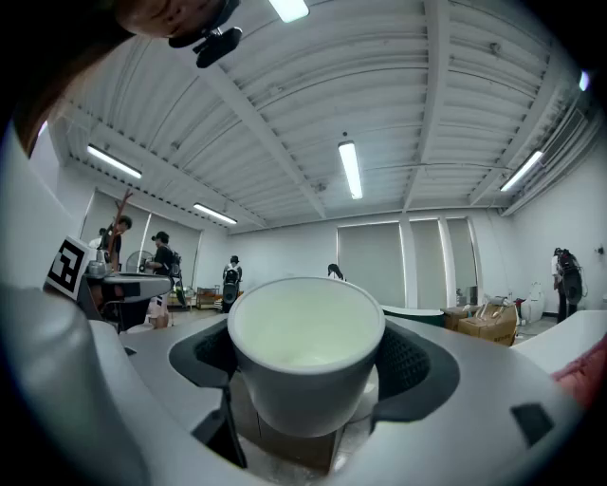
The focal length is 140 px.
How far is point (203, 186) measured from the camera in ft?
8.935

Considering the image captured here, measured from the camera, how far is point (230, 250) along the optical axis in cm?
545.6

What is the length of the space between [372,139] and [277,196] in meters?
2.369

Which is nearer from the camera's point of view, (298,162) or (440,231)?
(298,162)

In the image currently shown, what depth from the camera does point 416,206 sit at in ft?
9.705

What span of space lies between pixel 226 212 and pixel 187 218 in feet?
5.218

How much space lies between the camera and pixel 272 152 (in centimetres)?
179.8

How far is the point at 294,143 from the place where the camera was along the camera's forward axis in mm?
1901

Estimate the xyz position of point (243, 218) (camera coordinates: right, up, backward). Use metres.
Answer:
(-2.171, 0.867, -4.678)

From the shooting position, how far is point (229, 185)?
2858 mm

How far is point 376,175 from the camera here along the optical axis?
2434 millimetres

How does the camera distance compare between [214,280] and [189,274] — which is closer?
[189,274]

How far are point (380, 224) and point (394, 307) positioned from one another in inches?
83.72

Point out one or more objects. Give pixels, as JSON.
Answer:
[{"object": "white cup", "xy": [305, 343]}]

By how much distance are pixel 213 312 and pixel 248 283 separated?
1477mm

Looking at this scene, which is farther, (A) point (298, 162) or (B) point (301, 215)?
(B) point (301, 215)

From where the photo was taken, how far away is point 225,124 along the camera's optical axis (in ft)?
4.890

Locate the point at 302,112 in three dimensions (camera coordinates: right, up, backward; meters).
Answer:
(-0.053, 1.629, -1.414)
